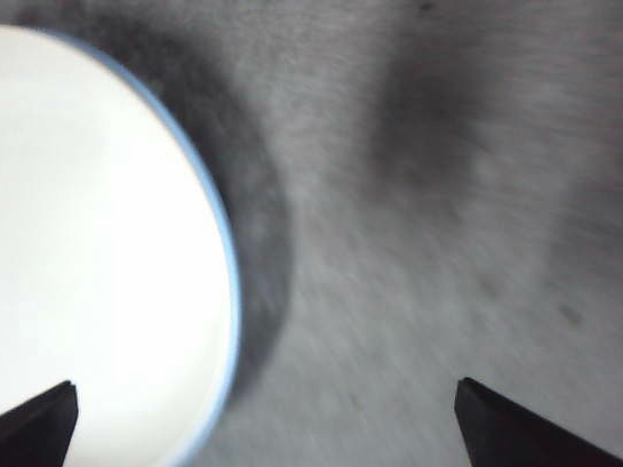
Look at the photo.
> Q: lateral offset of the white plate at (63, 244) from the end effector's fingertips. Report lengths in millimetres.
left 85 millimetres
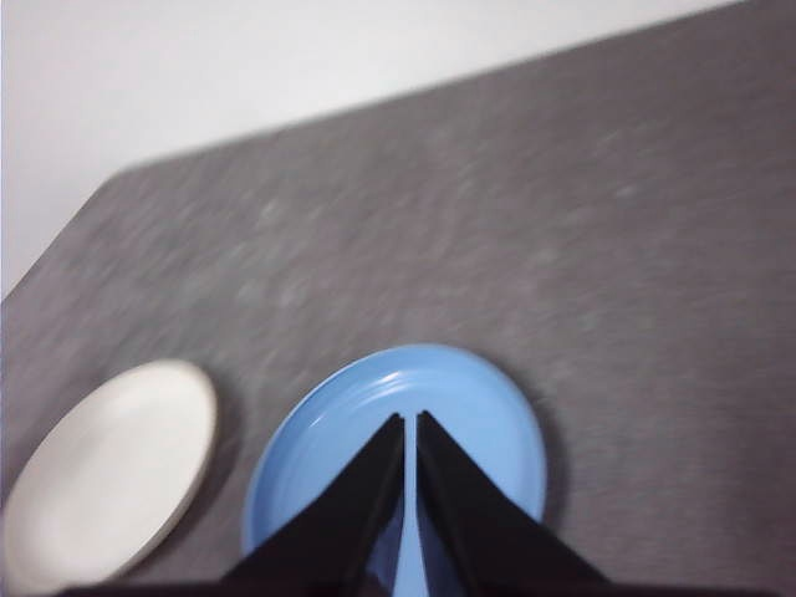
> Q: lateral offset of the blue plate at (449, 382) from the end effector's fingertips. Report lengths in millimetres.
right 29 millimetres
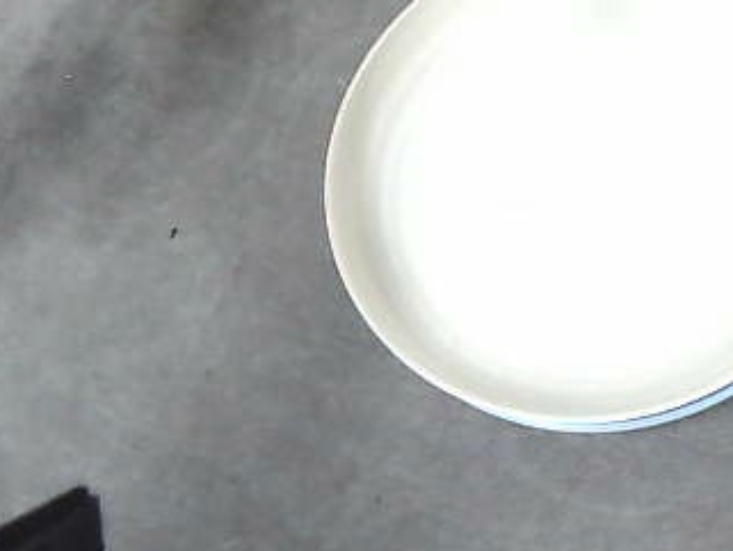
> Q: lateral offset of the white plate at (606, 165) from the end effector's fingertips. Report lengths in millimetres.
right 50 millimetres
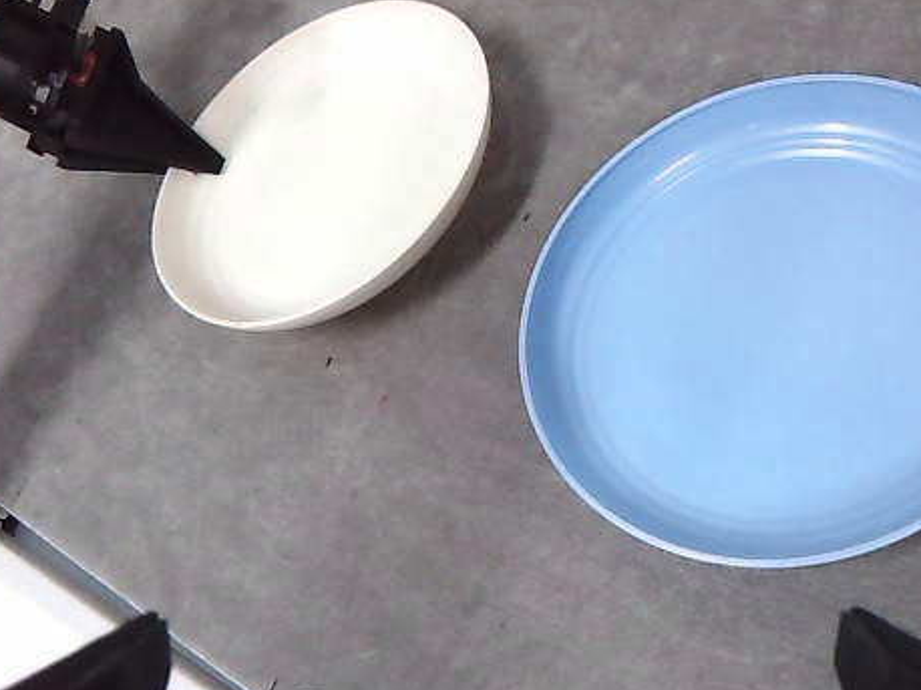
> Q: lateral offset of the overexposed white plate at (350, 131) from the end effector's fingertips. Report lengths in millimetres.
left 82 millimetres
